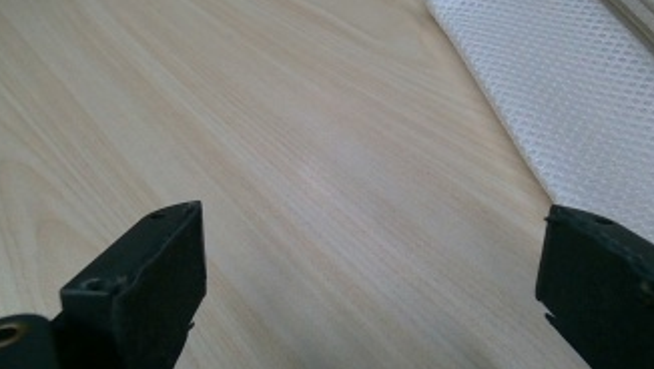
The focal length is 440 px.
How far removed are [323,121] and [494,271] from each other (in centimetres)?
8.7

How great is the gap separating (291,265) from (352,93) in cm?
8.2

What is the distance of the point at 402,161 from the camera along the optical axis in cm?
16.2

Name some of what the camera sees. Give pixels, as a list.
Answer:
- mesh bag [606, 103]

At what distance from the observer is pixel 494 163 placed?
0.157 m

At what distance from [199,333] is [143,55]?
148mm

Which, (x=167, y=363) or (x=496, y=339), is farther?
(x=496, y=339)

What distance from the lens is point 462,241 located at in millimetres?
140

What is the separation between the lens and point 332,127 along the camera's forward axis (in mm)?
175

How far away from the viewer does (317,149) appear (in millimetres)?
169

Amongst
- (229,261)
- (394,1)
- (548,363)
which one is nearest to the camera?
(548,363)

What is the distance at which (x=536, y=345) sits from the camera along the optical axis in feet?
0.390

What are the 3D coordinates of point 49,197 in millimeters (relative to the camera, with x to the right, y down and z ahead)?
(-106, 5, 166)

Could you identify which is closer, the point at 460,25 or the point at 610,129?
the point at 610,129

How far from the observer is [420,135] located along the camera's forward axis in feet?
0.553

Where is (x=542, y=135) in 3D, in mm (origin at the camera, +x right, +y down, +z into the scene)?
(77, -17, 155)

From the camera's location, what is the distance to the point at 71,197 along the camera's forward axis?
0.165 m

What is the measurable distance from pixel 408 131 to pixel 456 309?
7.2 centimetres
